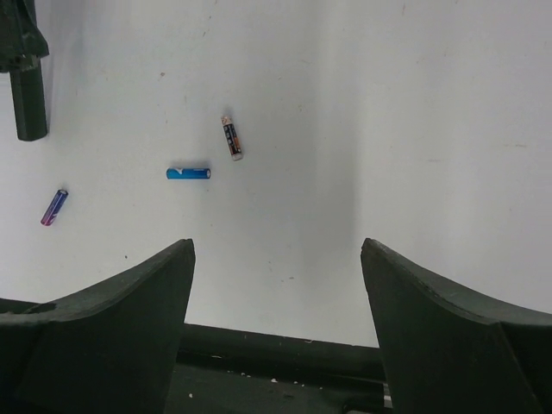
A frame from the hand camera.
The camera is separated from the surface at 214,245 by 32.5 centimeters.
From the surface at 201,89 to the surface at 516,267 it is 31.2 centimeters.
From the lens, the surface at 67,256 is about 36.8 centimeters away.
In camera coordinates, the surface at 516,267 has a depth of 26.3 centimeters.
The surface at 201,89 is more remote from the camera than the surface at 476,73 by 5.7 centimeters.
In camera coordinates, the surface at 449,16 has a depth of 26.6 centimeters.
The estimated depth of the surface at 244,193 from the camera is 31.5 centimeters.
